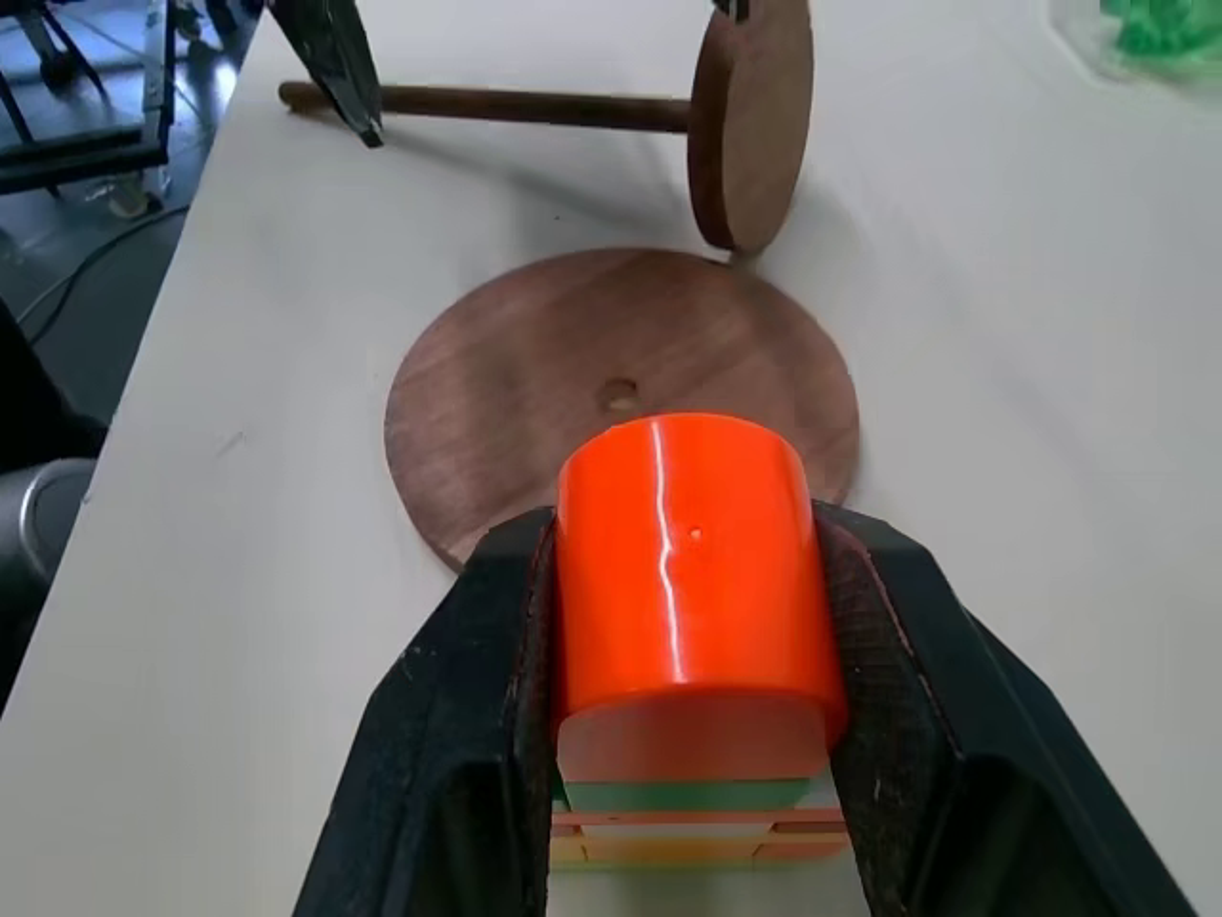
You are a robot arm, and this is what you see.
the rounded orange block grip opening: 0.029m
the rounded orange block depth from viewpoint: 0.077m
